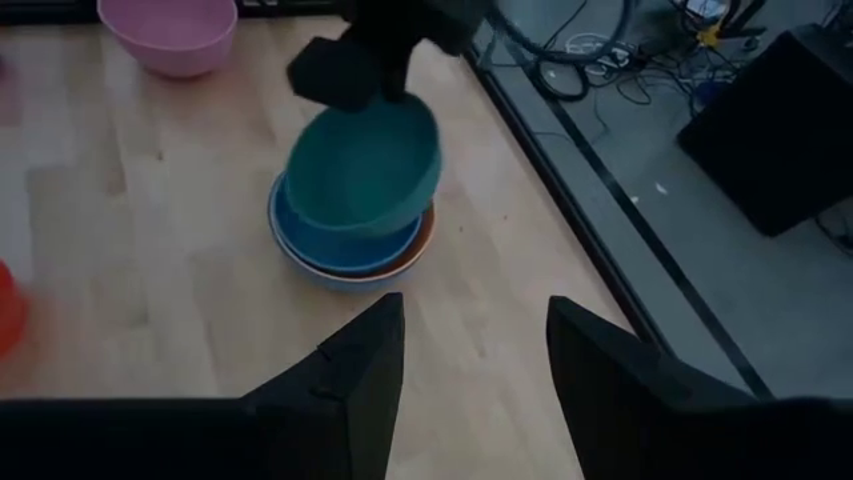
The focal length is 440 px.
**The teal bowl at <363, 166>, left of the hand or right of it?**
Left.

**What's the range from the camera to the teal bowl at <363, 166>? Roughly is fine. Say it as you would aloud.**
Forty-three centimetres.

